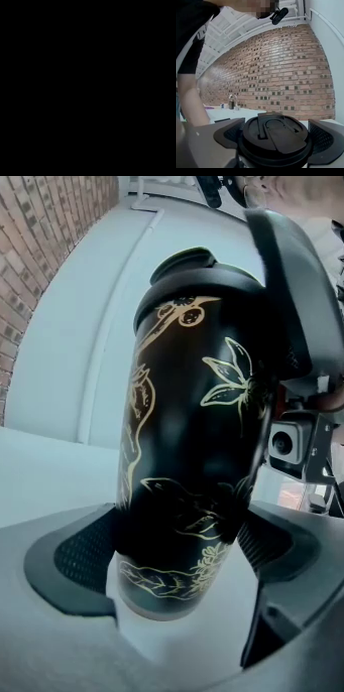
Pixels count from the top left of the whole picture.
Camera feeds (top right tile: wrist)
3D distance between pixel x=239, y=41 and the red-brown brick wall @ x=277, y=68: 154.9 cm
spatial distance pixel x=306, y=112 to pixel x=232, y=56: 194.4 cm
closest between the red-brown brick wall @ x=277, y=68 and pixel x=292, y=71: pixel x=292, y=71
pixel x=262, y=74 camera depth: 90.4 cm
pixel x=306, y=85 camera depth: 55.6 cm
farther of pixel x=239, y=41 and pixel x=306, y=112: pixel x=239, y=41
